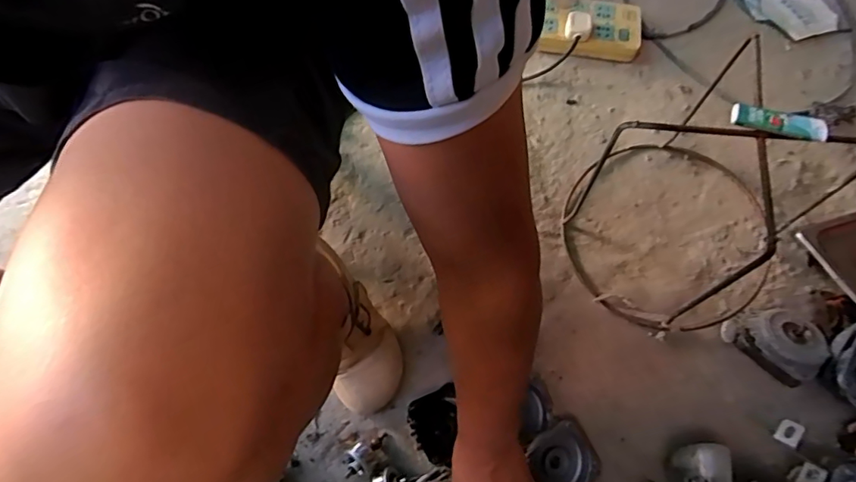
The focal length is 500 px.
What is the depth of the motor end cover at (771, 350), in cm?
64.1
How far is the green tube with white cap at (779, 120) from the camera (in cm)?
46.9
